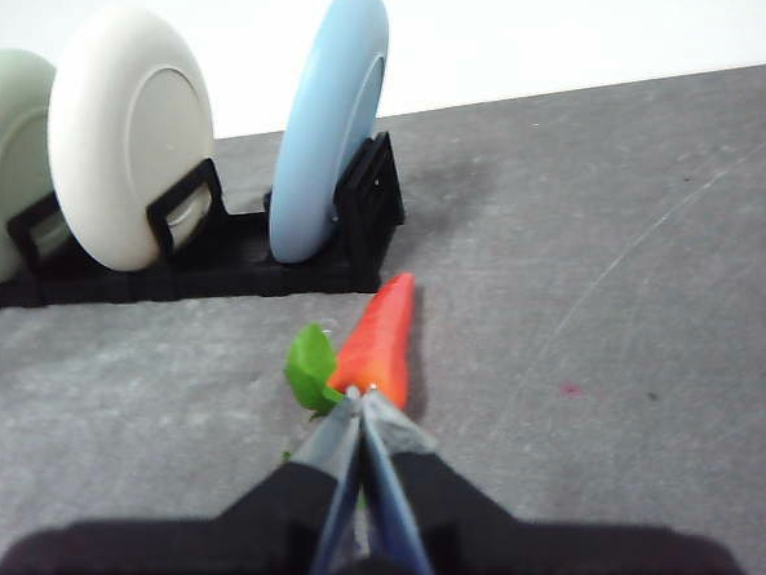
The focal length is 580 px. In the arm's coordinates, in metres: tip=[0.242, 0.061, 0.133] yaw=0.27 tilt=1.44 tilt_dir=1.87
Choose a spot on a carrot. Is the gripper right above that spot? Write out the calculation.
Carrot: pixel (371, 355)
Spot straight below the gripper: below the picture
Gap right in the picture ≈ -0.010 m
Gap up in the picture ≈ 0.141 m
Picture right, in the arm's axes = (cos(yaw), sin(yaw)) = (cos(0.27), sin(0.27)) = (0.964, 0.267)
Picture up, in the arm's axes = (-sin(yaw), cos(yaw)) = (-0.267, 0.964)
Move = gap right × picture right + gap up × picture up = -0.010 × (0.964, 0.267) + 0.141 × (-0.267, 0.964) = (-0.047, 0.133) m
Target = tip + move = (0.242, 0.061) + (-0.047, 0.133) = (0.195, 0.194) m
Length of the move = √((-0.047)² + 0.133²) = 0.141 m
Lined up (within 0.02 m)? 0.141 ≥ 0.02, so no
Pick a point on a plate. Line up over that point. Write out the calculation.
Plate: pixel (340, 91)
Spot straight below the gripper: below the picture
Gap right in the picture ≈ -0.008 m
Gap up in the picture ≈ 0.246 m
Picture right, in the arm's axes = (cos(yaw), sin(yaw)) = (cos(0.27), sin(0.27)) = (0.964, 0.267)
Picture up, in the arm's axes = (-sin(yaw), cos(yaw)) = (-0.267, 0.964)
Move = gap right × picture right + gap up × picture up = -0.008 × (0.964, 0.267) + 0.246 × (-0.267, 0.964) = (-0.073, 0.235) m
Target = tip + move = (0.242, 0.061) + (-0.073, 0.235) = (0.169, 0.296) m
Length of the move = √((-0.073)² + 0.235²) = 0.246 m
Lined up before the move (within 0.02 m)? 0.246 ≥ 0.02, so no
